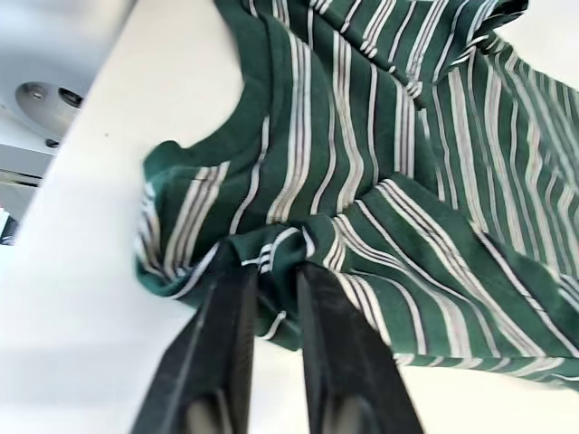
> Straight-line distance, the point at (478, 159) to the point at (434, 77) (inches)?
2.6 inches
> Quick one: depth of the point at (283, 283) (inches)?
3.8 inches
> Report the depth value at the point at (52, 291). Answer in inches.
3.7 inches
> Which sits in front relative to the camera, the point at (434, 77) or the point at (45, 212)?
The point at (45, 212)
